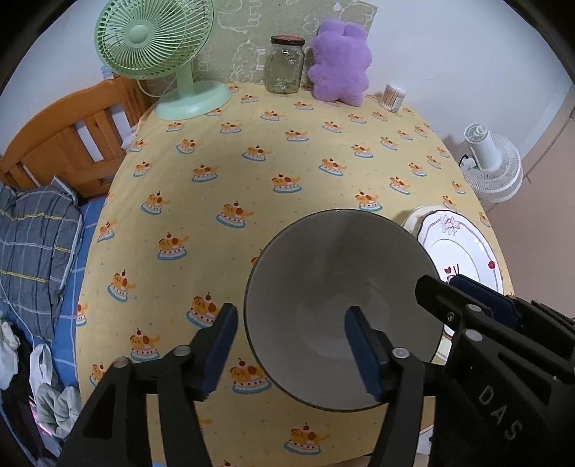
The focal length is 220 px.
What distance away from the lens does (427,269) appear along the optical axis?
122 millimetres

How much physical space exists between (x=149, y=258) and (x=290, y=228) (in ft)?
0.598

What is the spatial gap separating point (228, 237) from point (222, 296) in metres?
0.068

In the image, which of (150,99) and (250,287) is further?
(150,99)

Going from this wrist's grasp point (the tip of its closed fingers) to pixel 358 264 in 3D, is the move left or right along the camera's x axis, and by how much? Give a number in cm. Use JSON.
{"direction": "right", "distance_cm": 4.7}

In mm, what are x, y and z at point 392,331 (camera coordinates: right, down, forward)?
(69, 55, 131)

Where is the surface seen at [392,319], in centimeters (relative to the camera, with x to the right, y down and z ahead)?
(7.0, 4.7, 13.4)

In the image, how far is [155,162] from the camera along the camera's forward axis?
0.923 ft

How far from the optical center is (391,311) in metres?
0.135

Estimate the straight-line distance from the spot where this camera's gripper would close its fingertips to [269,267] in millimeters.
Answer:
28

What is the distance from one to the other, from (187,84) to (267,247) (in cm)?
43.8

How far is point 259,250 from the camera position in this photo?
0.240 m

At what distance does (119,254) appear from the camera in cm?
21.4

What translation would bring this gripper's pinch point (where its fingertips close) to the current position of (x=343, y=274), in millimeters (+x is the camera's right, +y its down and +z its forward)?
(36, -19, 14)

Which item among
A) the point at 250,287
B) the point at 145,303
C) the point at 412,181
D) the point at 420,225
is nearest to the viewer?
the point at 250,287

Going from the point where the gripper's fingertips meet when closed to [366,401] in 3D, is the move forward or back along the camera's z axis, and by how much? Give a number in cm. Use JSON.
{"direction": "back", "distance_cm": 3.6}

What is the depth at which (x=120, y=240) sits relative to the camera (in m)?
0.221

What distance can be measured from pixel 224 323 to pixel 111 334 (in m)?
0.198

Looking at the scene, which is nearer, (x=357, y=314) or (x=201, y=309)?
(x=357, y=314)

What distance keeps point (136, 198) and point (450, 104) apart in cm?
90.0

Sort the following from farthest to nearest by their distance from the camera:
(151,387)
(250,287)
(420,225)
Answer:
(420,225)
(250,287)
(151,387)

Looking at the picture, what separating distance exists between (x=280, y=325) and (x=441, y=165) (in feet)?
1.560

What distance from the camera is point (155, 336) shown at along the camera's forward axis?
184 millimetres

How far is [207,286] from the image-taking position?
0.707 ft

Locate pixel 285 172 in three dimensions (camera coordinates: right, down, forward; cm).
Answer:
(-0.6, -11.0, 29.4)

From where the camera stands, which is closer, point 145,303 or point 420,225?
point 145,303

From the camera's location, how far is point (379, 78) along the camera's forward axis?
17.09 inches
